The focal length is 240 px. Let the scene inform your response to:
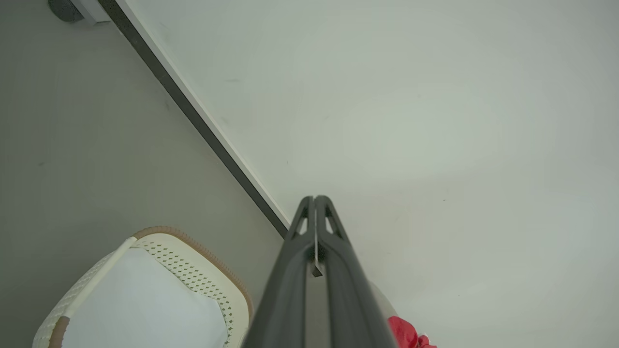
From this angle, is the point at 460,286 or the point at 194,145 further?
the point at 460,286

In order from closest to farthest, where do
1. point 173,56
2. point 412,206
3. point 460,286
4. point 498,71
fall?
point 498,71, point 173,56, point 412,206, point 460,286

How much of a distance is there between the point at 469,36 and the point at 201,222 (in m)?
0.788

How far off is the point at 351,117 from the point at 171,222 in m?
0.527

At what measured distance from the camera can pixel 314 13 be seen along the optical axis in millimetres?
525

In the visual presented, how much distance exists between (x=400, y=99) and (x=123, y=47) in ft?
2.377

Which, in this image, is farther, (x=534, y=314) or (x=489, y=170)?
(x=534, y=314)

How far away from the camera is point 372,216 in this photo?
0.827 metres

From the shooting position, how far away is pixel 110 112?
50.5 cm

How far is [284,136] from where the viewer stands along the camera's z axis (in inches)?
27.61

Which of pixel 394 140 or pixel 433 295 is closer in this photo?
pixel 394 140

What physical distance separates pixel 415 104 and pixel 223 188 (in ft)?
1.988

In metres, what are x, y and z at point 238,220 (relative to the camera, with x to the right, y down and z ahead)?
(-0.230, 0.119, 0.758)

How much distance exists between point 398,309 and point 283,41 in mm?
1206

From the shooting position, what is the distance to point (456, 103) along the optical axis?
0.591 metres

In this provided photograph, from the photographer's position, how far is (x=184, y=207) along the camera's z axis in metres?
0.600

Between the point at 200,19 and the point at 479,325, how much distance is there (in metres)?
1.644

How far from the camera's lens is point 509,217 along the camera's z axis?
2.467ft

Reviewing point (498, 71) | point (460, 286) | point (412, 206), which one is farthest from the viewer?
point (460, 286)

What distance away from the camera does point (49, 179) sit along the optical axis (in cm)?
37.4

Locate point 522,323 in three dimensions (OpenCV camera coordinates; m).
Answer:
(1.007, 0.665, 1.062)

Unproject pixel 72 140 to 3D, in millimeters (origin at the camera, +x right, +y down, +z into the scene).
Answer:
(-448, -81, 423)

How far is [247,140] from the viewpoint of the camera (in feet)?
2.383
